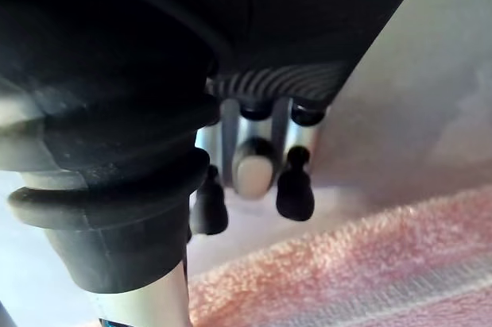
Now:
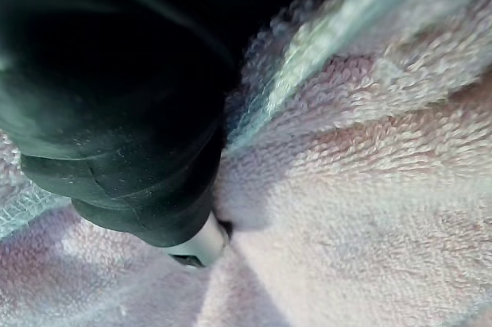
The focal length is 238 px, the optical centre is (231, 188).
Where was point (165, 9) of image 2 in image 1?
on the gripper
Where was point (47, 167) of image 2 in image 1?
moved
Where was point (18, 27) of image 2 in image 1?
on the gripper
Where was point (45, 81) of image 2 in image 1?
on the gripper
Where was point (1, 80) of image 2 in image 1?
out of view
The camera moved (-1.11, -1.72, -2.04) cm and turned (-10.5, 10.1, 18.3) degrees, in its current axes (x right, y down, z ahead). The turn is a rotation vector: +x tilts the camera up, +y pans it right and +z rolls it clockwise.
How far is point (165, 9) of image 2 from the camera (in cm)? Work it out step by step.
Same point in image 1: it moves with the camera, so can't triangulate
Depth by eye ≈ 4.4 cm
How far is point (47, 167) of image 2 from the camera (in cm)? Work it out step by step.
Same point in image 1: it moved, so can't triangulate
Depth by eye ≈ 5.8 cm
